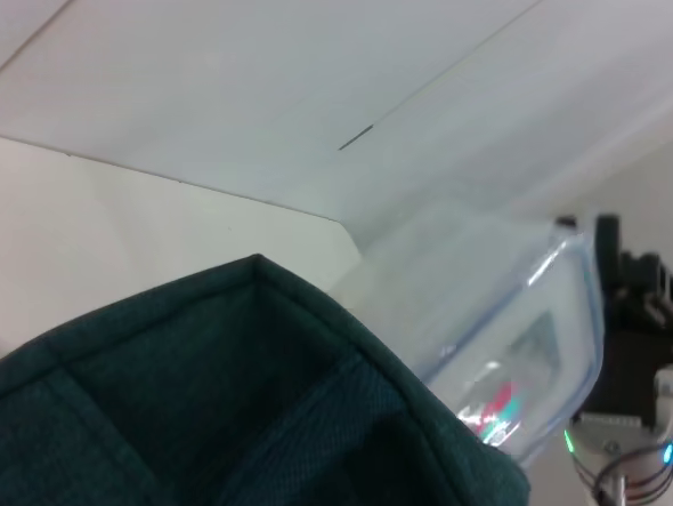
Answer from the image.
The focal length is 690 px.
Depth reading at the surface at 209,251 in meters? Answer: Approximately 0.592 m
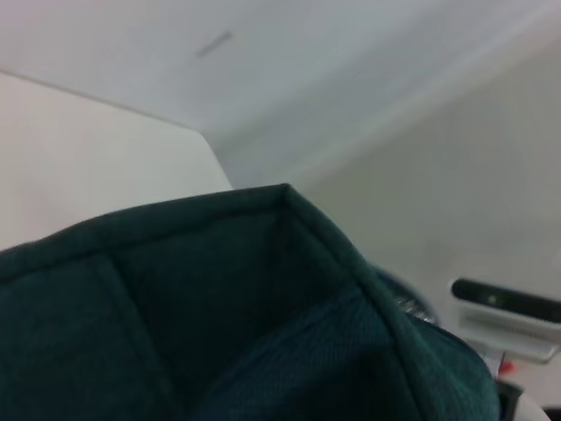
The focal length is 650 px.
Depth reading at the surface at 402,106 in meters? Answer: Approximately 1.392 m
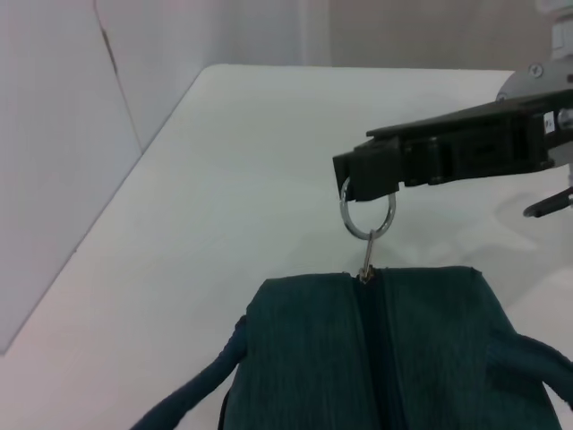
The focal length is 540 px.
Depth reading at the surface at 268,116 in meters? Answer: Approximately 0.659 m
